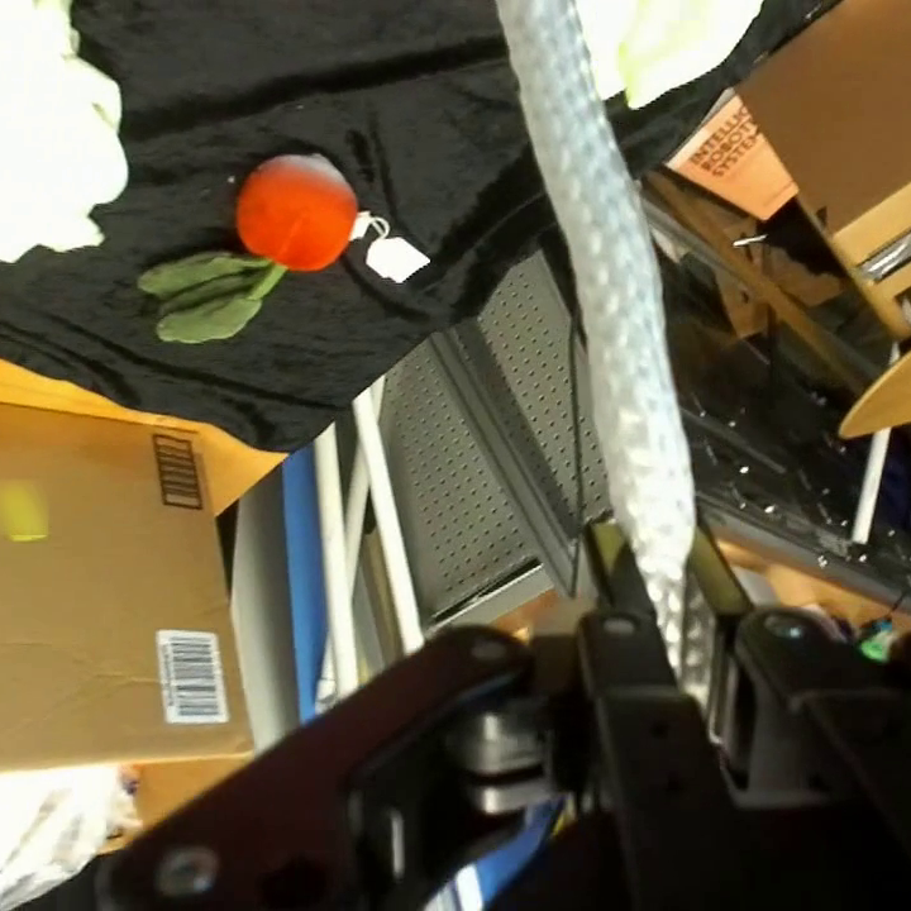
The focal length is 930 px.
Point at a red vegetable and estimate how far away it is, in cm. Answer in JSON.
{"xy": [300, 204], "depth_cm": 61.1}
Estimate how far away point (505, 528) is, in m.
1.419
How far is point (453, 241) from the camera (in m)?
0.753
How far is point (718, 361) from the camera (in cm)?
213.5
